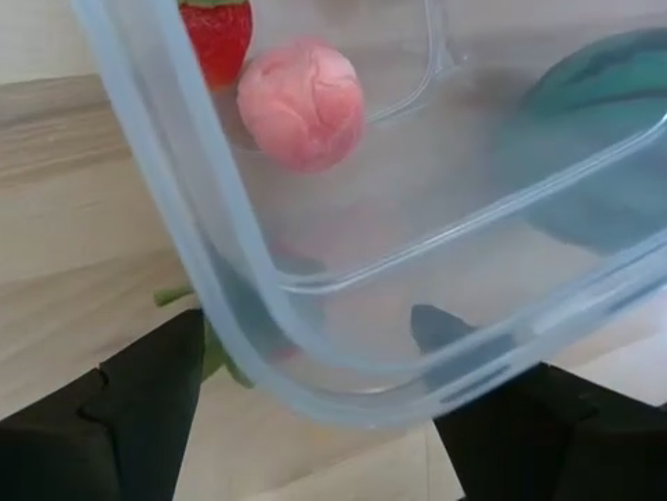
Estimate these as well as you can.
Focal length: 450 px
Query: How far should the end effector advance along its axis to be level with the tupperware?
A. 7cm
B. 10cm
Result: A
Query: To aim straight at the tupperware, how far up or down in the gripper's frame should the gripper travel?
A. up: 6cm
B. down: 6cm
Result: A
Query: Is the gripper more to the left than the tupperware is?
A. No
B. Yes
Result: B
